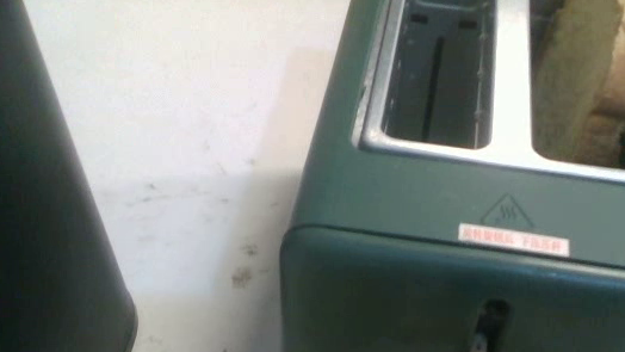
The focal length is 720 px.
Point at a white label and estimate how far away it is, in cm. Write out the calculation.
Location: (475, 234)
Edges: (460, 231), (569, 249)
Span in pixels = sqrt((569 - 460)**2 + (249 - 231)**2) = 110 px
Real span ~ 3.0 cm
Distance = focal length * real span / span in pixels = 720 * 3.0 / 110 = 19.6 cm
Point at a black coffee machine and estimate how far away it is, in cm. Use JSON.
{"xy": [48, 309], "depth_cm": 26.8}
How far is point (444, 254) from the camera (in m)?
0.198
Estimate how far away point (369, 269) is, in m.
0.201
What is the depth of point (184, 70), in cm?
51.4
